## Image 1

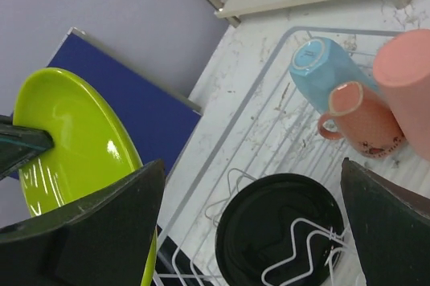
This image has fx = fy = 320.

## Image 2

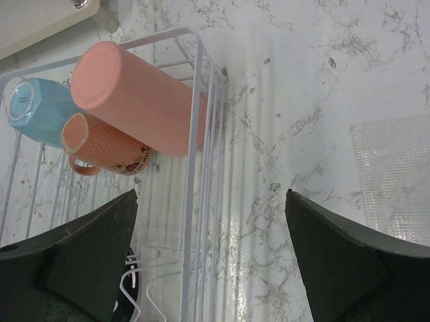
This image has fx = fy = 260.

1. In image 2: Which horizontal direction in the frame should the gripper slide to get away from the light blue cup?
right
